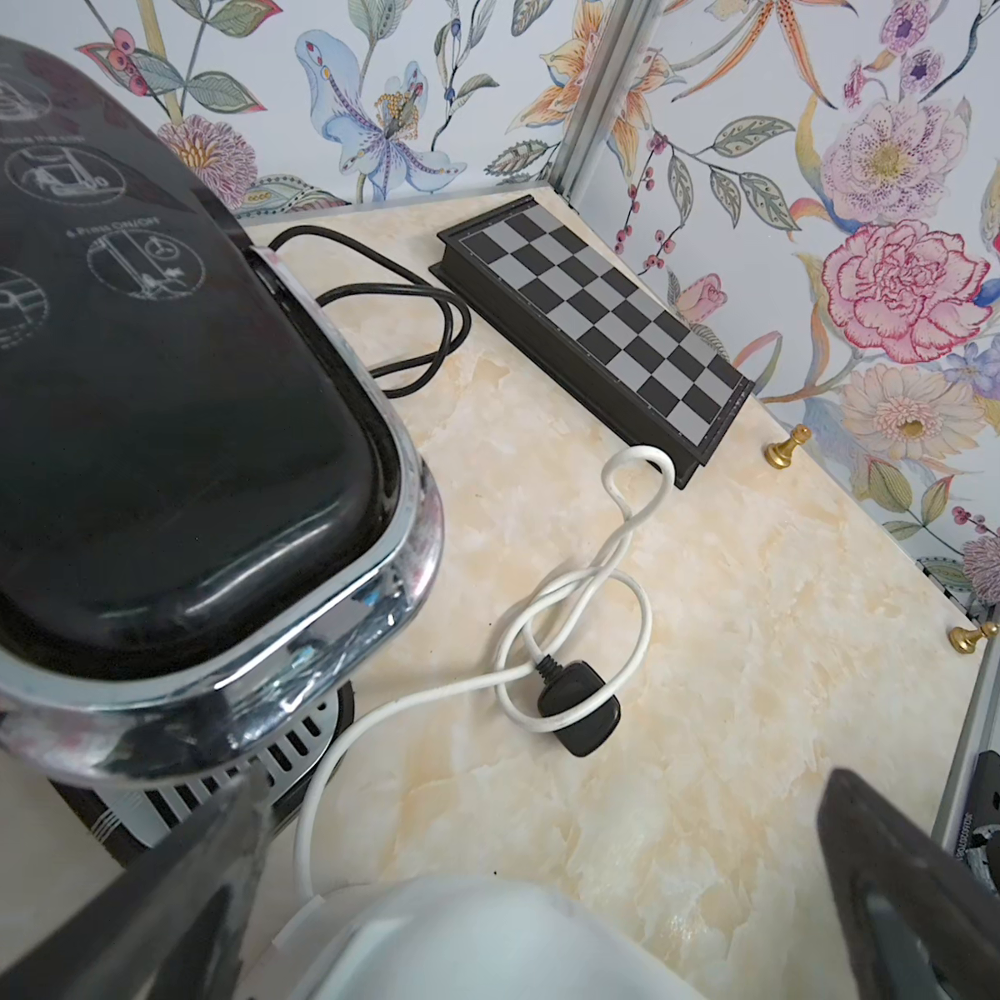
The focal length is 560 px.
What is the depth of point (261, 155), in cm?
48.3
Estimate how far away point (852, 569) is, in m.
0.56
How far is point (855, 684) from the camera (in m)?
0.47
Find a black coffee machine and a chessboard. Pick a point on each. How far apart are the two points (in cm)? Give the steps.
Black coffee machine: at (82, 439), depth ≈ 10.4 cm
Chessboard: at (582, 317), depth ≈ 53.8 cm
Gap in the image plane ≈ 18.6 cm
Depth gap = 53.8 − 10.4 = 43.4 cm
Straight-line distance = √(gap in the image plane² + depth gap²) = √(18.6² + 43.4²) = 47.2 cm
